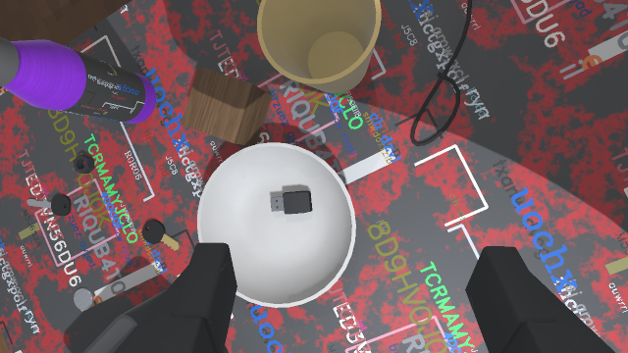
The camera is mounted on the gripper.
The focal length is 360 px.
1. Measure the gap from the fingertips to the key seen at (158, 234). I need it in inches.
approximately 11.2 in
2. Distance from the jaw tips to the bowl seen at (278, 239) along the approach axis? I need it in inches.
approximately 5.9 in
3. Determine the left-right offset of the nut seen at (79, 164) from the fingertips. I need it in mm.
242 mm to the left
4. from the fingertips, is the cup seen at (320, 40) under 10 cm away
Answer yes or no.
no
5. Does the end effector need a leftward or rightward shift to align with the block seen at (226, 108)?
left
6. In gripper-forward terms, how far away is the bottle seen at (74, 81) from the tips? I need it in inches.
approximately 6.8 in
